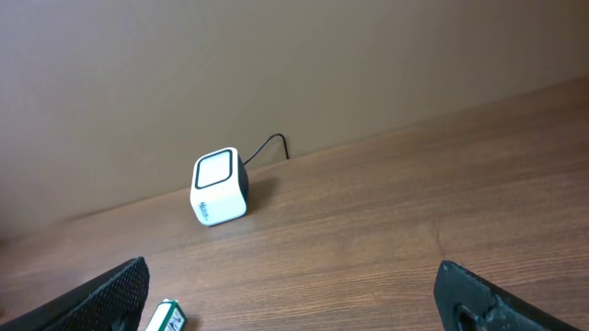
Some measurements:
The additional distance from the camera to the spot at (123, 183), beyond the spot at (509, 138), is 28 centimetres.
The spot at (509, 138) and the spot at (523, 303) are 47 centimetres apart.
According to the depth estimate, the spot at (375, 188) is 45 centimetres from the camera.
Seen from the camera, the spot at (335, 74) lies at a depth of 56 centimetres.
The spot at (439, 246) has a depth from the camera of 31 centimetres.
